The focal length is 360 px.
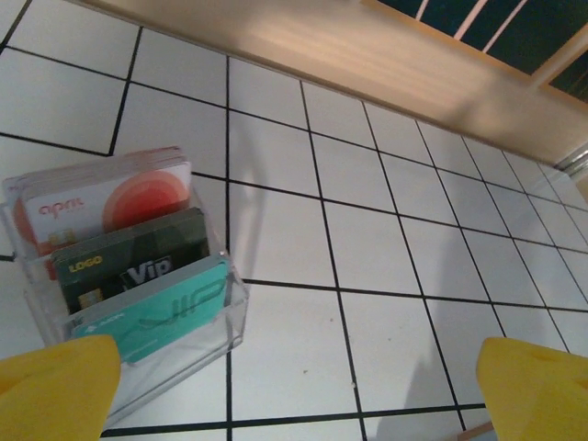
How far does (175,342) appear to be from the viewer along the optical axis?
0.783 feet

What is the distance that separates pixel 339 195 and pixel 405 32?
266 millimetres

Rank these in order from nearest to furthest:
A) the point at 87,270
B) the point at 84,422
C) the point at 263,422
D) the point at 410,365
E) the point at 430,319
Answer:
the point at 84,422
the point at 87,270
the point at 263,422
the point at 410,365
the point at 430,319

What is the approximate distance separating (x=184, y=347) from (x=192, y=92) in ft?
0.865

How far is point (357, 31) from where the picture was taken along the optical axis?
1.563 feet

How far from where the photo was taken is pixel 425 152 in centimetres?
52.1

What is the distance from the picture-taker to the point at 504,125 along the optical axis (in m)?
0.648

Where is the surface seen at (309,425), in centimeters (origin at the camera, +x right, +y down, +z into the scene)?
(1.2, 13.9, 24.7)

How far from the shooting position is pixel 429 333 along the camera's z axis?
338 mm

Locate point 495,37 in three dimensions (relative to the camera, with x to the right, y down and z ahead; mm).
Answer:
(287, -261, 507)

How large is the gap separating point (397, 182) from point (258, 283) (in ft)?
0.799

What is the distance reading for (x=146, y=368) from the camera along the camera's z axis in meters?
0.224

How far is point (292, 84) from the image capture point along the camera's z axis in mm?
469

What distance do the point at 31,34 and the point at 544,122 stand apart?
0.770 meters

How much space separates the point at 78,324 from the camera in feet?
0.571

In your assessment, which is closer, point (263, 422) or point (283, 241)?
point (263, 422)

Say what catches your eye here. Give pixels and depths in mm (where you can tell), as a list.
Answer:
- wooden back wall [368,55]: 506 mm
- clear plastic box [128,275]

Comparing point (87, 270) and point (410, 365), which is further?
point (410, 365)
